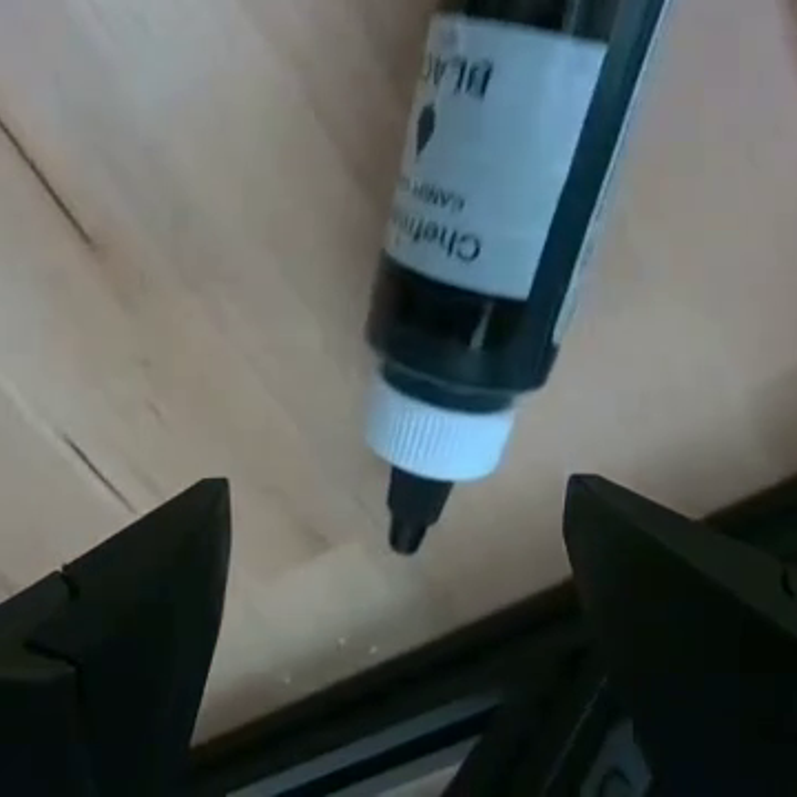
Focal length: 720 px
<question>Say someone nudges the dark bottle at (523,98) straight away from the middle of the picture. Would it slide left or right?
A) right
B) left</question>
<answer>A) right</answer>
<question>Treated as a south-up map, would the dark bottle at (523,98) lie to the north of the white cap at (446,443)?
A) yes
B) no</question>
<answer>B) no</answer>
